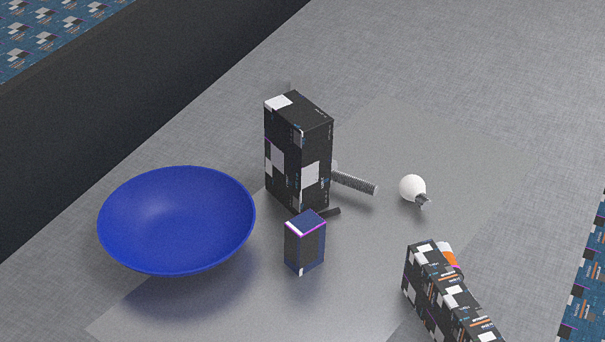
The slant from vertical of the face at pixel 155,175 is 30°.
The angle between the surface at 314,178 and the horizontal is 90°.
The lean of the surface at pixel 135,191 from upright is 36°.
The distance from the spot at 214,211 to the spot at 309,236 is 157 millimeters.
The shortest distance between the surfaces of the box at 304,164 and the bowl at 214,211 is 46 millimeters.
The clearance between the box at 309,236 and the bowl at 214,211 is 39 millimeters.
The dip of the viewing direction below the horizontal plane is 40°.
